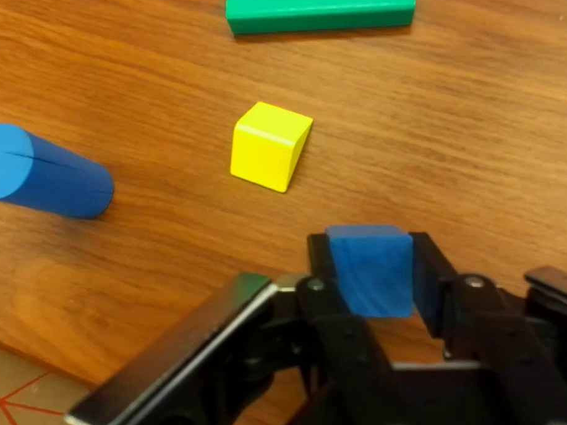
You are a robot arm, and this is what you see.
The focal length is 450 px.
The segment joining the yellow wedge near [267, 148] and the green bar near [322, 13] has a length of 71 mm.
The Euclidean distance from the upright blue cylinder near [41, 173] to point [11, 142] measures 15 mm.
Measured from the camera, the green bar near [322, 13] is 214 mm away.
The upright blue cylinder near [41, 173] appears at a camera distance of 180 mm.
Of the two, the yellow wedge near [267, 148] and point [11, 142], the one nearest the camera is point [11, 142].
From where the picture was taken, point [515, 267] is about 195 mm away.
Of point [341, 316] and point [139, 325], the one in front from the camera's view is point [341, 316].
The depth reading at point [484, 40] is 213 mm.
